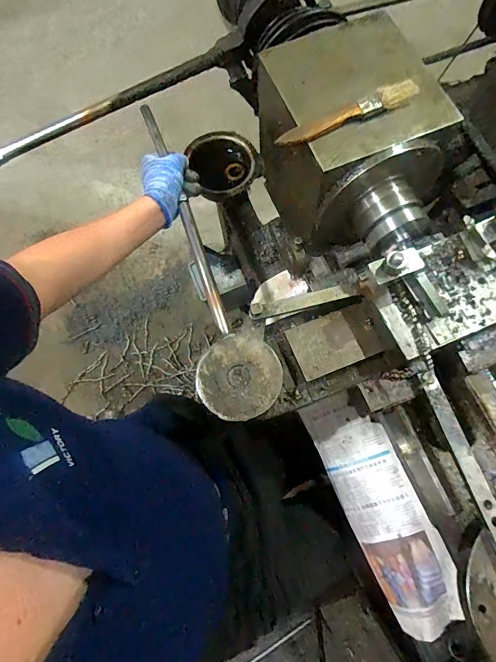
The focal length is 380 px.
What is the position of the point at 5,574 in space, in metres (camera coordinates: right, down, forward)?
(-0.118, 0.118, 0.185)

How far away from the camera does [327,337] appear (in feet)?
1.529

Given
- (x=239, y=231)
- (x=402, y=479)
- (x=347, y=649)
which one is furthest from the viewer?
(x=347, y=649)

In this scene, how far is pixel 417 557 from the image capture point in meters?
0.497

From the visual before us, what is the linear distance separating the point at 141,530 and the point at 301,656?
969 mm

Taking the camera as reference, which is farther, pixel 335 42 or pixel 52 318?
pixel 52 318

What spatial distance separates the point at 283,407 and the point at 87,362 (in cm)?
108.2

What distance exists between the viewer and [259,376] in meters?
0.442

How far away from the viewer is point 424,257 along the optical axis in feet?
1.462

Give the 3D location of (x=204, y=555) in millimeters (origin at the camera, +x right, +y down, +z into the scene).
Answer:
(-65, 333, 564)

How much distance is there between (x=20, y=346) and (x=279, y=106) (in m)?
0.404

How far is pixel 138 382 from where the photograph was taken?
135.1cm

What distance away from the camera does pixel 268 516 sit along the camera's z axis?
0.607 meters

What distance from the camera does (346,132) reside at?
15.17 inches

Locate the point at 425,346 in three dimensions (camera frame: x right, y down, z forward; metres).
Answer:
(0.193, 0.017, 0.415)

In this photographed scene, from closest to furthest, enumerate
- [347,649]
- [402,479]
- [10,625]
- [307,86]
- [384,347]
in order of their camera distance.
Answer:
[10,625] → [307,86] → [384,347] → [402,479] → [347,649]

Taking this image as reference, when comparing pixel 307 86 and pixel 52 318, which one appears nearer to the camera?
pixel 307 86

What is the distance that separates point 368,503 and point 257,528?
0.580 feet

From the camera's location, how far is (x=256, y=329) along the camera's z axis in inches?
18.25

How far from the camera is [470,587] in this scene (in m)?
0.397

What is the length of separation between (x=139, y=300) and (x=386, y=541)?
1.170 meters

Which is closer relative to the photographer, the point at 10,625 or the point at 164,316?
the point at 10,625

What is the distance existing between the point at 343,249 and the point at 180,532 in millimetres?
482
